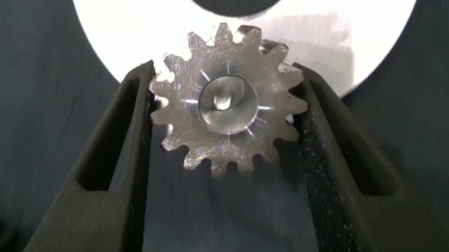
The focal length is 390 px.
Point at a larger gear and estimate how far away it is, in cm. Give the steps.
Location: (232, 104)
Edges: (221, 24), (233, 161)
Apparent span = √((233 - 221)² + (161 - 24)²) = 138 px
Physical span ≈ 3.7 cm
Depth = focal length × physical span / apparent span = 390 × 3.7 / 138 = 10.5 cm
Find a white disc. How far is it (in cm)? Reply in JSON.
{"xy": [338, 18], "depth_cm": 14.9}
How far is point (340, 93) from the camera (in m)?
0.15
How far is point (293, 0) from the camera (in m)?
0.15
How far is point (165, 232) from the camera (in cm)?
17.4
